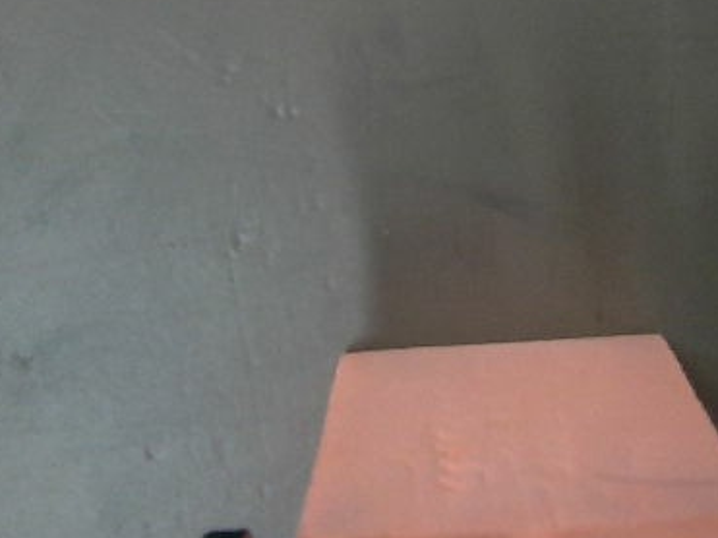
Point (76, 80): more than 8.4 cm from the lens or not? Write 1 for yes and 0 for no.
1
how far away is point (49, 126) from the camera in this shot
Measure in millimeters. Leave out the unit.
168
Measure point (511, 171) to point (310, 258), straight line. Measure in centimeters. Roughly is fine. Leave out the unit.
4
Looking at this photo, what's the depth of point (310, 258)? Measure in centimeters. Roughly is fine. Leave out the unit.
17
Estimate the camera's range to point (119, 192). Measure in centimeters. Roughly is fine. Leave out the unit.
17
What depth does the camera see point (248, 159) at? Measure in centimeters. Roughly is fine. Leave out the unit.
17
